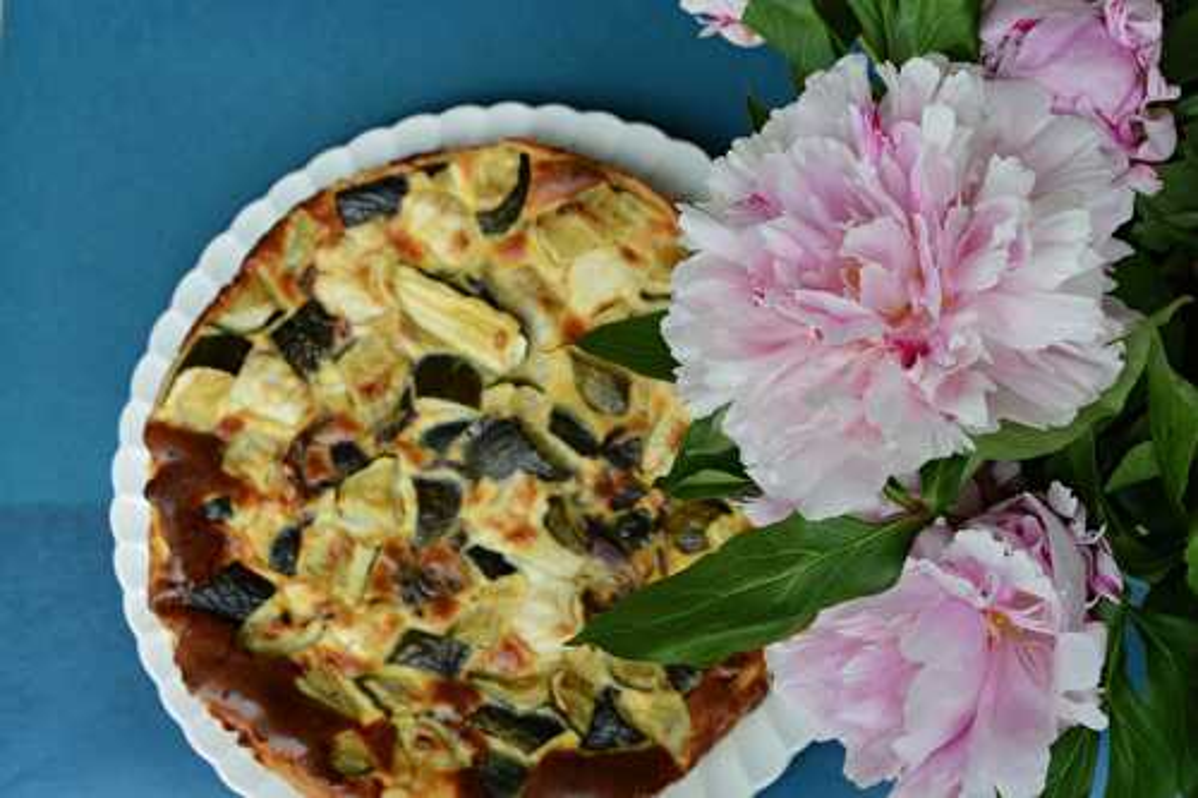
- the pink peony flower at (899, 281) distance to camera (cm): 61.3
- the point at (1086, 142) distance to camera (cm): 62.4
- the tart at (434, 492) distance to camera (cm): 107.6
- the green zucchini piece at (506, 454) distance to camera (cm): 106.8
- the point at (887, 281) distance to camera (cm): 61.1
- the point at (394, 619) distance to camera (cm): 107.5
